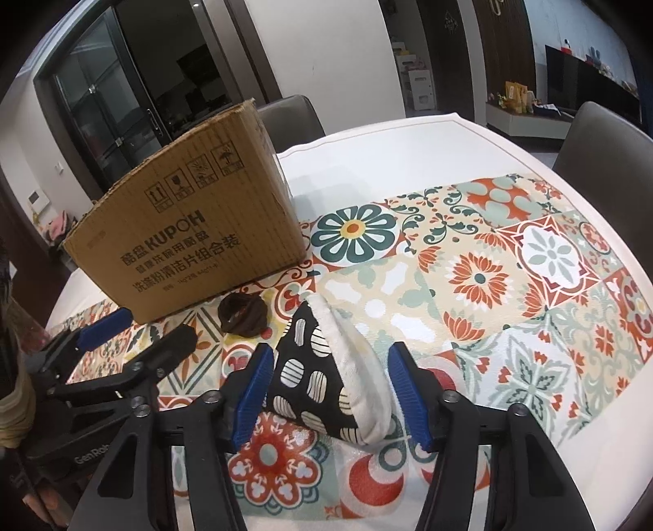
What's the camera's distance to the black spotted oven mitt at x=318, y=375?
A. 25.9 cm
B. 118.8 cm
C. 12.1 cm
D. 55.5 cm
C
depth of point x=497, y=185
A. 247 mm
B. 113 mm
A
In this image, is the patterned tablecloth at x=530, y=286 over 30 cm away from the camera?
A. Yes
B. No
B
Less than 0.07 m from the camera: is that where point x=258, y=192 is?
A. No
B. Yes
A
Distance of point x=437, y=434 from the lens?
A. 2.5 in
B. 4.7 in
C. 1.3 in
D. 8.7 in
A
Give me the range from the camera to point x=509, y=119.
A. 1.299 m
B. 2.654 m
A
